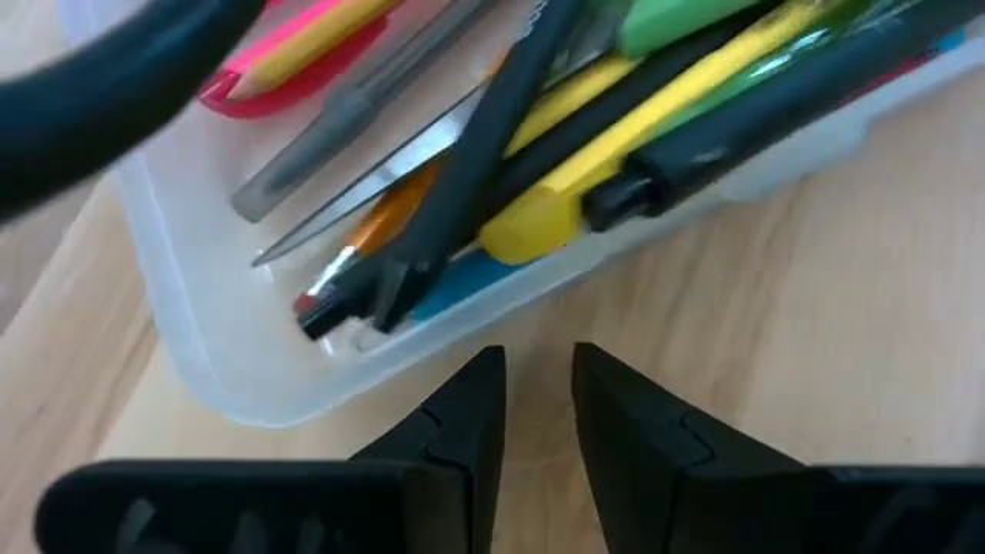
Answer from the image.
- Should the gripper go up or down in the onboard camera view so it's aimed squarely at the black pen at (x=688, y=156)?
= up
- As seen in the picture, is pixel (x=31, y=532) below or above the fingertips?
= Below.
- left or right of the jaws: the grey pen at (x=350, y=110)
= left
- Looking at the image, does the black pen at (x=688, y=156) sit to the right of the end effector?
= Yes.
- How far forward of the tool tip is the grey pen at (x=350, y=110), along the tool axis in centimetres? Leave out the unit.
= 4.4
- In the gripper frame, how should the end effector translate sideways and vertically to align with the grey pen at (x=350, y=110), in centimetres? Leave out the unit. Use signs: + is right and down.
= -4.9, -5.3
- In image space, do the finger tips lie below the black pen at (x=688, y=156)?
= Yes.
